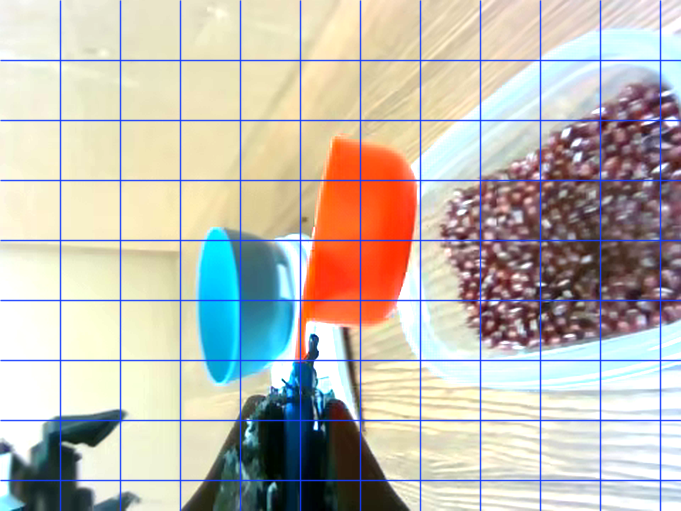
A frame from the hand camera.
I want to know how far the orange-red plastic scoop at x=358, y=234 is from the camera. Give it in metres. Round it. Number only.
0.13
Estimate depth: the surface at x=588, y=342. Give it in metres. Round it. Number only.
0.21
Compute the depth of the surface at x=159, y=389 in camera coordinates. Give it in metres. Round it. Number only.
1.12
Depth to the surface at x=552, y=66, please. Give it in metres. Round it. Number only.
0.18
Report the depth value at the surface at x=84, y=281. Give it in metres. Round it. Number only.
1.09
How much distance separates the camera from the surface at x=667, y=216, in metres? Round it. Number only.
0.18
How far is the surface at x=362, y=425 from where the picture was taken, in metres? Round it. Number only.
0.42
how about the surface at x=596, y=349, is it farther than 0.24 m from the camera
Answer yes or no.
No
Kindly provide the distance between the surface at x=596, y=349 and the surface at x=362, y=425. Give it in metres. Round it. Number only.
0.29
